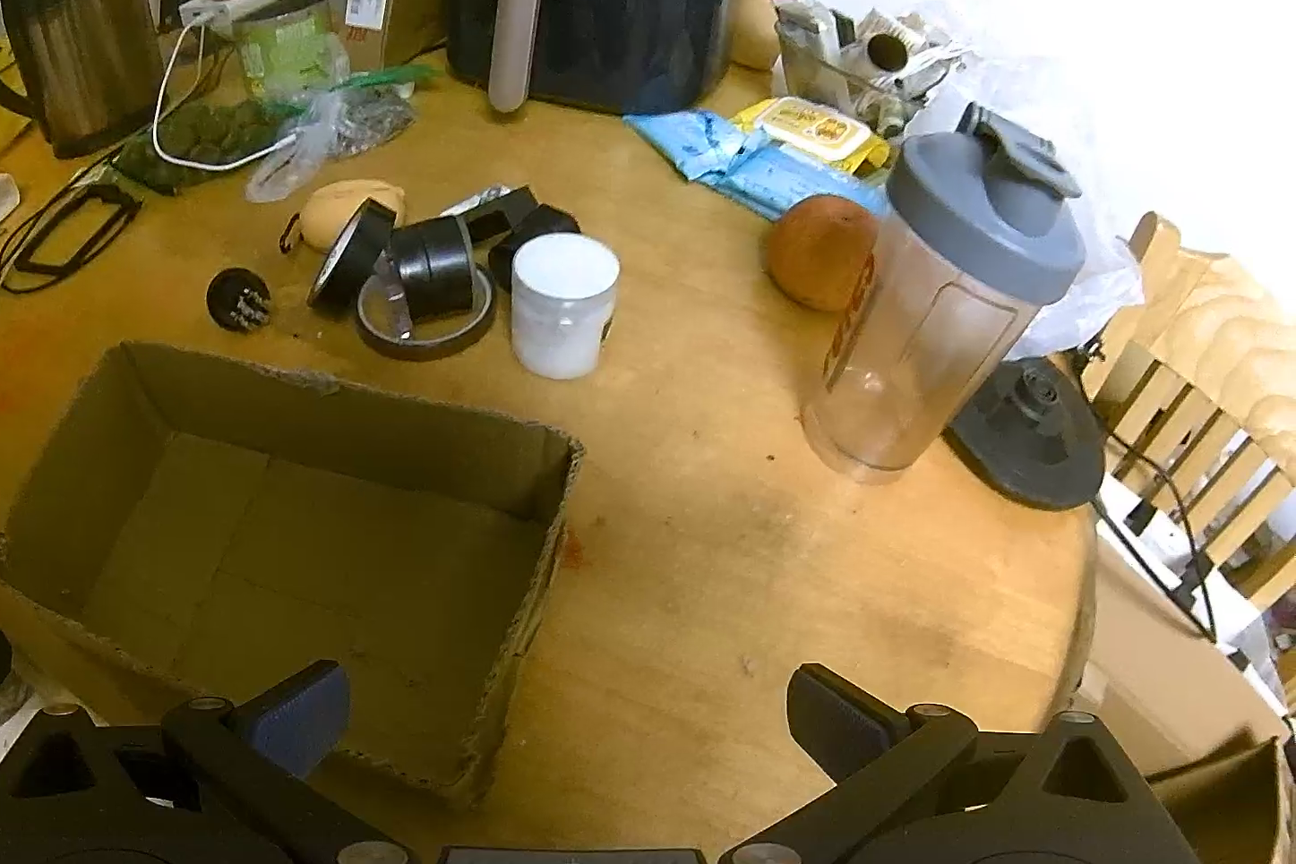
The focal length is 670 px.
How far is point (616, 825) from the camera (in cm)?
24.8
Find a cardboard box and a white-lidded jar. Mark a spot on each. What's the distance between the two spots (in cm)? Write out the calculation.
Cardboard box: at (218, 525), depth ≈ 29.6 cm
White-lidded jar: at (567, 278), depth ≈ 31.6 cm
Offset across the image ≈ 20.9 cm
Depth offset = 31.6 − 29.6 = 2.0 cm
Total distance = √(offset across the image² + depth offset²) = √(20.9² + 2.0²) = 21.0 cm
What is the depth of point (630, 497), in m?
0.327
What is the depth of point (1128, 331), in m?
0.377
